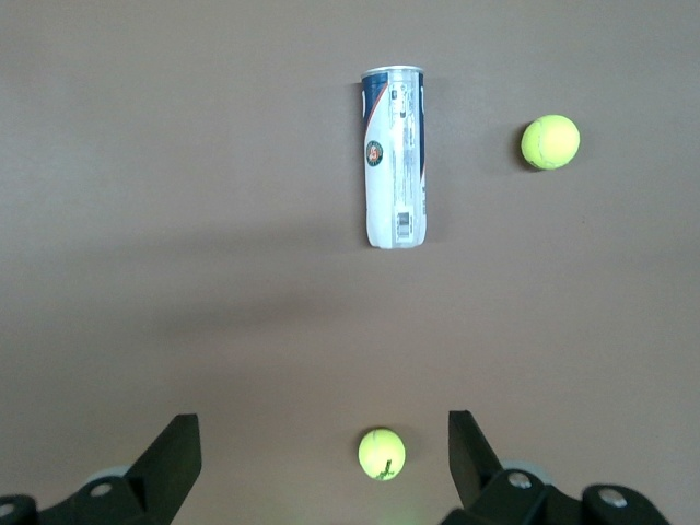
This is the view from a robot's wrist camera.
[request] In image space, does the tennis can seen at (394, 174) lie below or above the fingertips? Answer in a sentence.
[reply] The tennis can seen at (394, 174) appears above the fingertips in the image.
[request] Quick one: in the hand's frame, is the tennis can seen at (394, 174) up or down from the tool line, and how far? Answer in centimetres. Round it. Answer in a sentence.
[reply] The gripper's vertical error to the tennis can seen at (394, 174), expressed in its own frame, is 13 cm up.
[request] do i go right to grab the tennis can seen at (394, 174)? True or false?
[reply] True
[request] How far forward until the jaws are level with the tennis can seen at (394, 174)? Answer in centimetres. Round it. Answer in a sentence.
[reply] Measured along the approach axis, the fingertips are short of the tennis can seen at (394, 174) by 35 cm.
